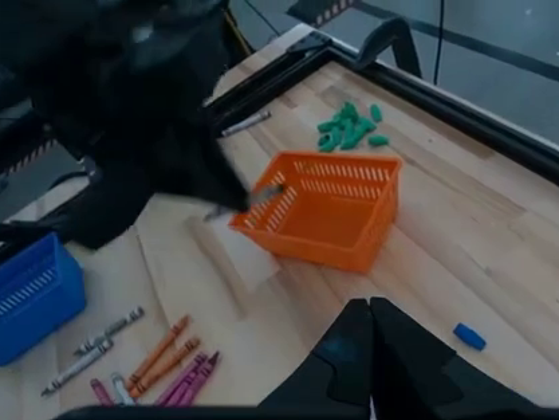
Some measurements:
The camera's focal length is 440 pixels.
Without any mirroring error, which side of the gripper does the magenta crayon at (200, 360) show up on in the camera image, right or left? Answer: Left
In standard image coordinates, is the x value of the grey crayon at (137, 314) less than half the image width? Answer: Yes
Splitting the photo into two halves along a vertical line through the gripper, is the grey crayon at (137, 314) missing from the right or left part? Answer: Right
